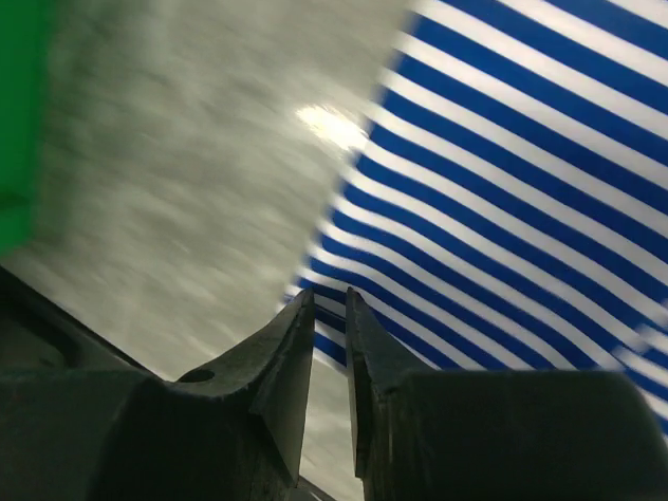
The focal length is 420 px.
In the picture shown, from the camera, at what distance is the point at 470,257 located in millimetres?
132

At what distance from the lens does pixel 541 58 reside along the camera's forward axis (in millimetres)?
105

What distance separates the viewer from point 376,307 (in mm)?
152

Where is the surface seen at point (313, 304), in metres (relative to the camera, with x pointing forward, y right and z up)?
(0.150, -0.007, -0.020)

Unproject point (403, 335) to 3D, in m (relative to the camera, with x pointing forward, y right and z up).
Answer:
(0.152, 0.025, -0.031)

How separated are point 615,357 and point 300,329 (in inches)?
3.88

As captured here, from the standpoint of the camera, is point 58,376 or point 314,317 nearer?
point 58,376

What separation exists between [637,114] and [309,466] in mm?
190

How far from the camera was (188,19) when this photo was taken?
0.137 m

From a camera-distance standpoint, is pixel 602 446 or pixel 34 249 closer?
pixel 602 446

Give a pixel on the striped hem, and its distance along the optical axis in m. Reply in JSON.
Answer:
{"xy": [504, 156], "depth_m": 0.117}

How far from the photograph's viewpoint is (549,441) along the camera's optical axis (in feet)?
0.098

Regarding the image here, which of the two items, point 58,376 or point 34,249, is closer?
point 58,376

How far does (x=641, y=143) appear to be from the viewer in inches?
4.10

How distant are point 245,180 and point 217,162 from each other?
13mm

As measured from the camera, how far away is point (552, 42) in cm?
10.3

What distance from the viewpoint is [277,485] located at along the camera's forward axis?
96 millimetres

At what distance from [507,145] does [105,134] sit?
152 mm
